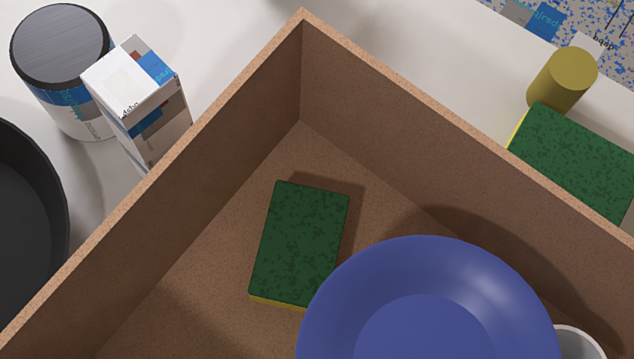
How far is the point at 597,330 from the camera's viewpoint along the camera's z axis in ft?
1.84

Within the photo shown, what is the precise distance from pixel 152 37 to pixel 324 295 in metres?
0.32

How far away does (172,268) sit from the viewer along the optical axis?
1.897ft

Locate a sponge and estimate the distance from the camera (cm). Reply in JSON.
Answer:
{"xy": [576, 160], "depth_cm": 58.5}

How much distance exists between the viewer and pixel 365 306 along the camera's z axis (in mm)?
475

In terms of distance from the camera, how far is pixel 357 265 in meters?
0.47

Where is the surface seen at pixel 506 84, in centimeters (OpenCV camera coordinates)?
(17.5, -8.8, 64.8)

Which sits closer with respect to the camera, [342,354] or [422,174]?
[342,354]

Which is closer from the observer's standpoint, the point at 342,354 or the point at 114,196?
the point at 342,354

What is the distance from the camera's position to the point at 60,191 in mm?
552

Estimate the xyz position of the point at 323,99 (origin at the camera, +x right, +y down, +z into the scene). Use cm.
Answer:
(0.5, -6.3, 55.5)

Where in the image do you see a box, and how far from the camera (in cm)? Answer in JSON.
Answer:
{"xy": [139, 101], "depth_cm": 42.7}

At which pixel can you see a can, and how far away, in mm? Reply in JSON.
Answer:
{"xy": [59, 63], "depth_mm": 516}

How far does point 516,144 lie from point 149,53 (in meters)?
0.31

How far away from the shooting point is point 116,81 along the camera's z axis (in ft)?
1.41

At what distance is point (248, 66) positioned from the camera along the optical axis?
454 millimetres

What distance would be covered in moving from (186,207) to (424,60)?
0.898 ft

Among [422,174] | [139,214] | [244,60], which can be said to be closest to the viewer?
[139,214]

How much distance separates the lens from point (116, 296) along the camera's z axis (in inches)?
19.88

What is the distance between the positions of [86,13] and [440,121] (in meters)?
0.28
